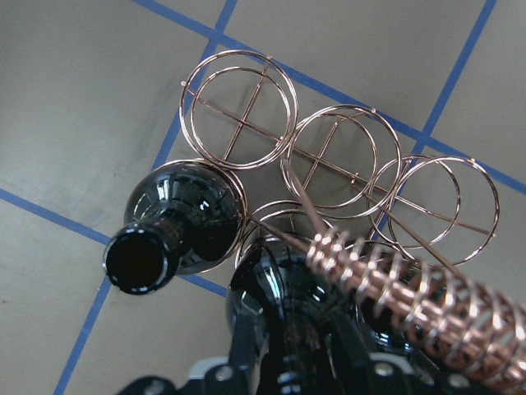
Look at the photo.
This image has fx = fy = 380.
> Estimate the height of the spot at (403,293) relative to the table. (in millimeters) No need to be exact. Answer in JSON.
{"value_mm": 242}
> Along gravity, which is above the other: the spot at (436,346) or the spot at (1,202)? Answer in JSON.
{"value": "spot at (436,346)"}
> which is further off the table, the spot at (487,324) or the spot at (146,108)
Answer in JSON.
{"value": "spot at (487,324)"}
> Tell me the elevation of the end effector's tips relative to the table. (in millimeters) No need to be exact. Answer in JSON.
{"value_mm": 246}
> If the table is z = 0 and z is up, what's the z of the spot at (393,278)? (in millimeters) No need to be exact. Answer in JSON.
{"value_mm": 241}
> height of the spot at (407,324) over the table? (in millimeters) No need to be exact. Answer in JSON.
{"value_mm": 246}
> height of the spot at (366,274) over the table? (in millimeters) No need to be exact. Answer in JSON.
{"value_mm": 241}
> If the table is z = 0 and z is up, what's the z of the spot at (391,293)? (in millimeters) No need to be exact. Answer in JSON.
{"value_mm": 242}
